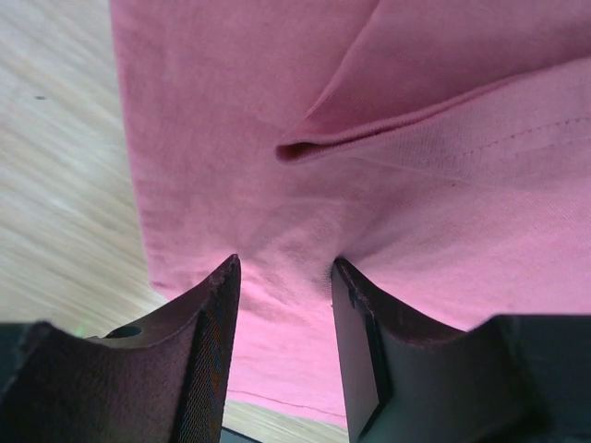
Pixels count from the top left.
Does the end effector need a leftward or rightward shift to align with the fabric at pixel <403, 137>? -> Should be right.
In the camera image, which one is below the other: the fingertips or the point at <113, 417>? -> The point at <113, 417> appears below the fingertips in the camera image.
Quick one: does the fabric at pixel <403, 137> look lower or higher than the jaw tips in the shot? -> In the shot, the fabric at pixel <403, 137> appears higher than the jaw tips.
